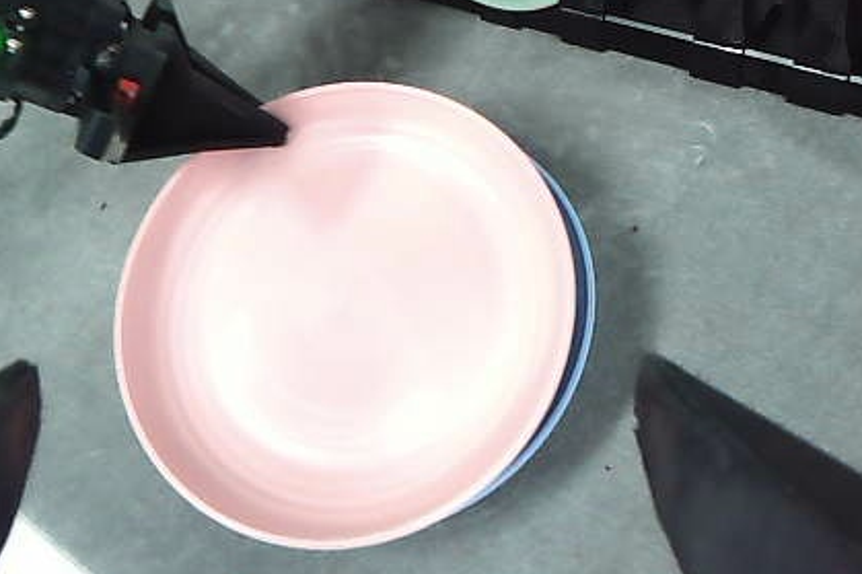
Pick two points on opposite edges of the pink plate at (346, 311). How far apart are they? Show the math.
True size: about 20.7 cm
Edge pixels: (150, 458), (539, 181)
Size in pixels = sqrt((539 - 150)^2 + (458 - 181)^2) = 478 px
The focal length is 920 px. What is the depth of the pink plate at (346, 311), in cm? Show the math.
Distance from the camera = focal length * true size / size in pixels = 920 * 20.7 / 478 = 39.8 cm
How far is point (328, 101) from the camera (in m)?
0.458
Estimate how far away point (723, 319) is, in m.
0.384
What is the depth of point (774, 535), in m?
0.089
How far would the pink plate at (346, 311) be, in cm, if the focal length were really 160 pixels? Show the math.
Distance from the camera = focal length * true size / size in pixels = 160 * 20.7 / 478 = 6.9 cm
